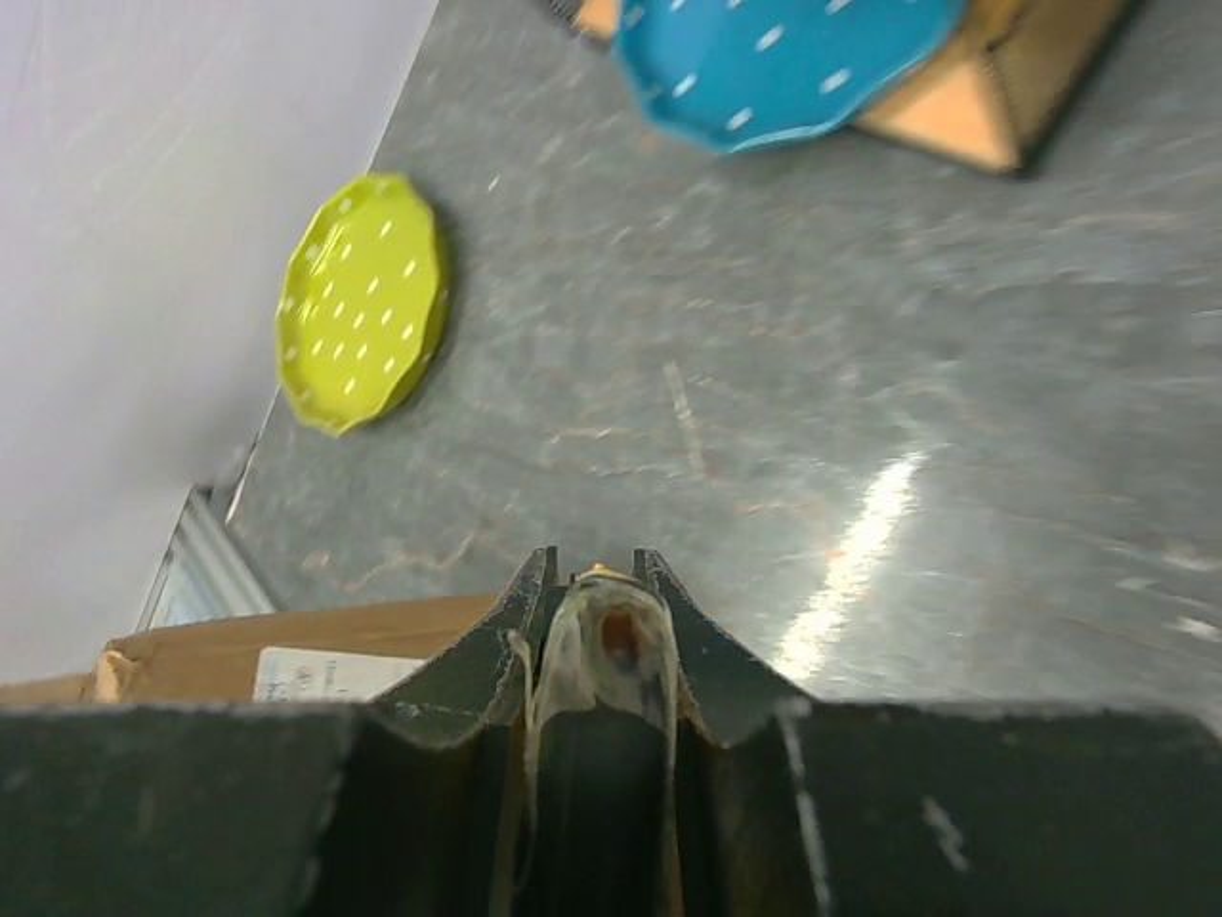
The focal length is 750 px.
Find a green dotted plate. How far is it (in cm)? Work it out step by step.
Location: (363, 304)
Edges: (361, 178), (361, 423)
Span in pixels = 423 − 178 = 245 px
Real span ≈ 18.7 cm
Depth = focal length × real span / span in pixels = 750 × 18.7 / 245 = 57.2 cm
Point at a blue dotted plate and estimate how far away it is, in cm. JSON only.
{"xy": [732, 75], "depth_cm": 37.3}
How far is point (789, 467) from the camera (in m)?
0.361
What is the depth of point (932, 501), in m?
0.320
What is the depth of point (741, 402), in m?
0.380
